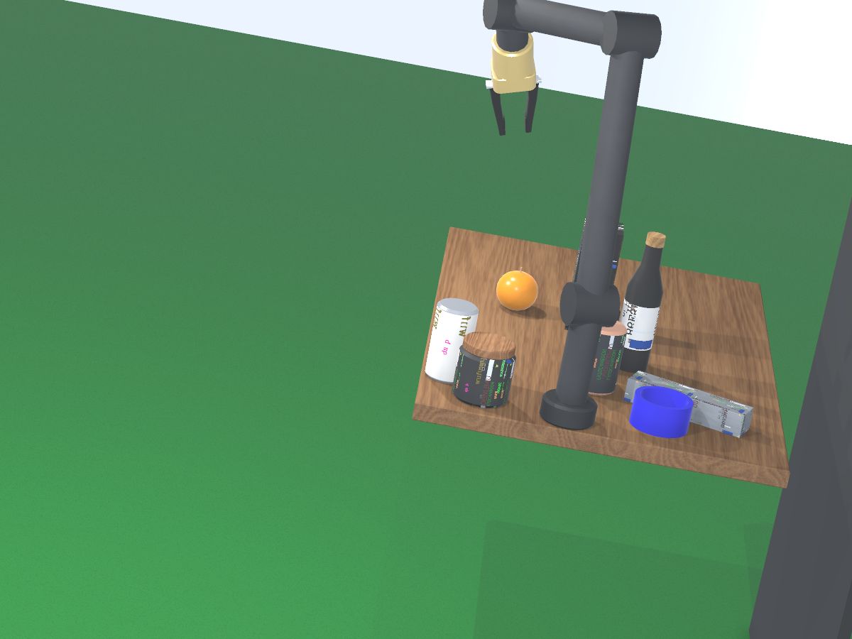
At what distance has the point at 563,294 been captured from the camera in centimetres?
400.0

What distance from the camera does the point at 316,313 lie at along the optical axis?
6.344 metres

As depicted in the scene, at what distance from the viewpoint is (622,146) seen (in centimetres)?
391.3

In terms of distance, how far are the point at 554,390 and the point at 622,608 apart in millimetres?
1139

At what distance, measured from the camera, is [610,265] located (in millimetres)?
3963

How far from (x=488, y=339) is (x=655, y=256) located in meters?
0.363

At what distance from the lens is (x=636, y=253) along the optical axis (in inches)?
283.96

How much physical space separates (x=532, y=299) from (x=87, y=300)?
1958 mm

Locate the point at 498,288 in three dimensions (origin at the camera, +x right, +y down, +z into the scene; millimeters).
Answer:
(124, -53, 4469)

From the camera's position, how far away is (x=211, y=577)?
4922mm

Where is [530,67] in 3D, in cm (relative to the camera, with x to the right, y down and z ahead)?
(16.6, -40.2, 417.1)

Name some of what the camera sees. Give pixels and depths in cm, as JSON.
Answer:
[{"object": "jar", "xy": [484, 370], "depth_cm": 401.6}, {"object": "bottle", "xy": [642, 306], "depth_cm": 426.0}]

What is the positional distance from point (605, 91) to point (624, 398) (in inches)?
21.17

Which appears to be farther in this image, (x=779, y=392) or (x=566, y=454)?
(x=779, y=392)

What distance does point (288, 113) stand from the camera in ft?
25.992

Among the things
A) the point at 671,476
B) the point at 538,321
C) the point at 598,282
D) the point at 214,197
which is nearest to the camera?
the point at 598,282

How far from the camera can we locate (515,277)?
4.459 meters

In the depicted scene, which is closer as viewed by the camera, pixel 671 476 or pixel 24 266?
pixel 671 476
